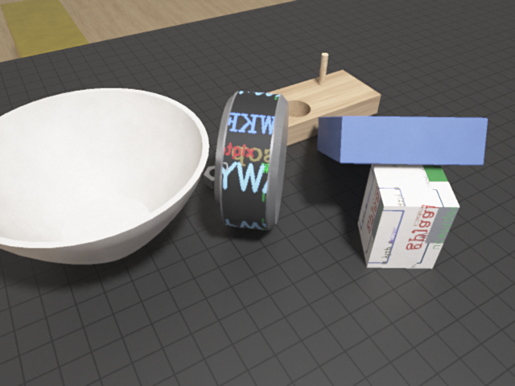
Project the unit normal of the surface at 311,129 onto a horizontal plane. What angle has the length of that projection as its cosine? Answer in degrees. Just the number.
0
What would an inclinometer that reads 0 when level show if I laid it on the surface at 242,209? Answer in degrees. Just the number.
88
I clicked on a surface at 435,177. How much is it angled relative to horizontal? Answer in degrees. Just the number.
0
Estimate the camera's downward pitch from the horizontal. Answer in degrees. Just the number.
43
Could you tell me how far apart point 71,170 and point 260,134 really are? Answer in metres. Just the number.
0.14
